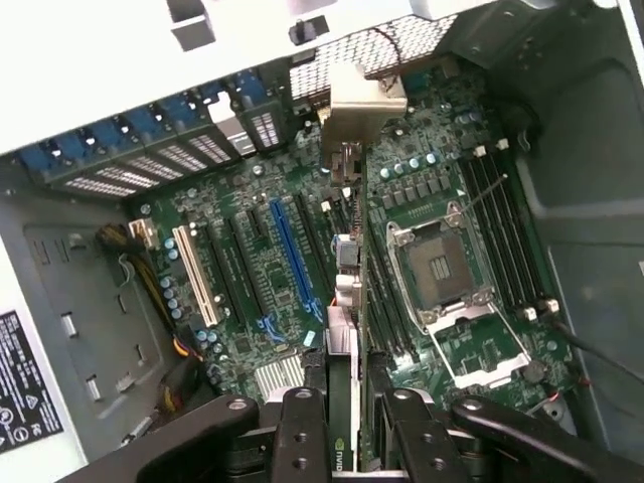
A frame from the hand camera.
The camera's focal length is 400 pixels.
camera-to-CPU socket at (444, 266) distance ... 34 centimeters.
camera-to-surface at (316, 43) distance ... 19 centimeters.
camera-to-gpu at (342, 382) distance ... 14 centimeters.
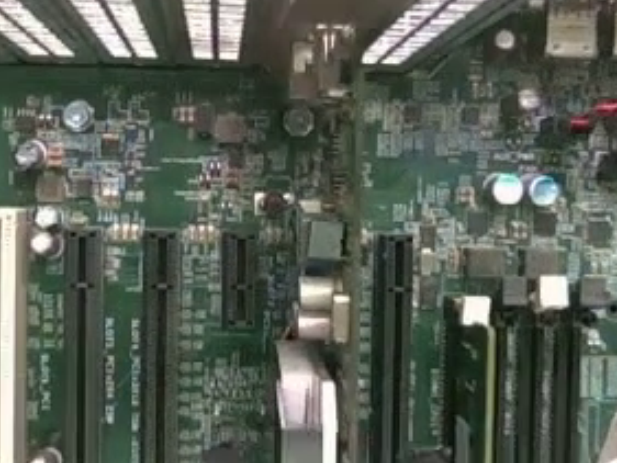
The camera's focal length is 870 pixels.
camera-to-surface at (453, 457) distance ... 24 centimeters.
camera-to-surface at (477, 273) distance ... 23 centimeters.
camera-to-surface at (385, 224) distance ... 23 centimeters.
